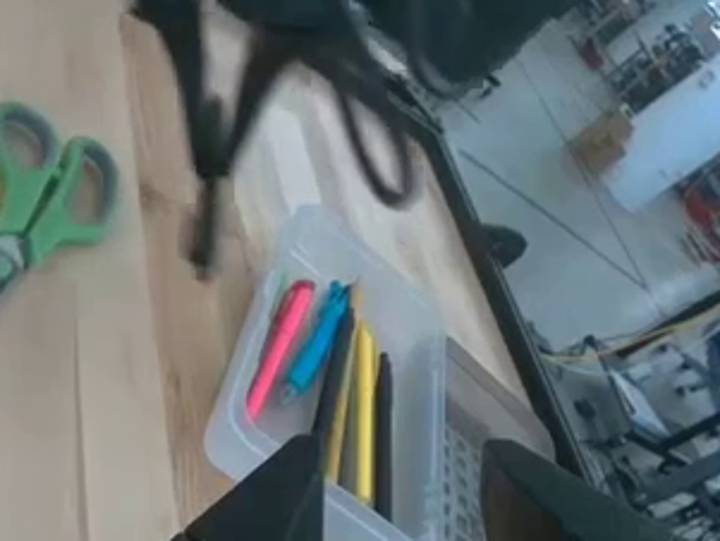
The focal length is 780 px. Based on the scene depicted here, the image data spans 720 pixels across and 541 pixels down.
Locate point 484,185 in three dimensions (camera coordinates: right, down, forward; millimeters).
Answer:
(682, -460, 4374)

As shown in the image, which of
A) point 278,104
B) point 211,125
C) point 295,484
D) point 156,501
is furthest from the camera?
point 278,104

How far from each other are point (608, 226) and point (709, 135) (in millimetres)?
666

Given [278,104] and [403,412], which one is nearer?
[403,412]

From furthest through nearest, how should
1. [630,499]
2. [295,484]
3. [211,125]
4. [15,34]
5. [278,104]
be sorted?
[630,499] → [278,104] → [15,34] → [211,125] → [295,484]

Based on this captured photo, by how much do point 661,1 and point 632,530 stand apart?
15.648 ft

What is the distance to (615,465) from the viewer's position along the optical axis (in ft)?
10.895

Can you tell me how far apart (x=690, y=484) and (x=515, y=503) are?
351.0 cm

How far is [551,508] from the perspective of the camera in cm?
8.1

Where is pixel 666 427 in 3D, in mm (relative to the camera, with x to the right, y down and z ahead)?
(1414, 729, 3593)

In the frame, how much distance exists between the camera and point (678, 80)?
4222 mm

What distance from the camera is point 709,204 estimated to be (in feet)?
13.909

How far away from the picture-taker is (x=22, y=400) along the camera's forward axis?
299mm

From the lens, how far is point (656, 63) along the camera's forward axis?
4.309 meters

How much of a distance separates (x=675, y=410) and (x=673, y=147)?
55.98 inches

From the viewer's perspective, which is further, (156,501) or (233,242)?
(233,242)

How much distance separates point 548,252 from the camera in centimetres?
420.8

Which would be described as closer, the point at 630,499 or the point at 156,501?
the point at 156,501

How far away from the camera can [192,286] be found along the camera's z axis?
1.392ft

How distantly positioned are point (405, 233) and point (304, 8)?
1.332 ft

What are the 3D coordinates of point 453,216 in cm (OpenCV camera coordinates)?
(9.6, -5.4, 82.1)

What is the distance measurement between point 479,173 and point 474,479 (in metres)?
3.989

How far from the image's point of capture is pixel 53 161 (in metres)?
0.386
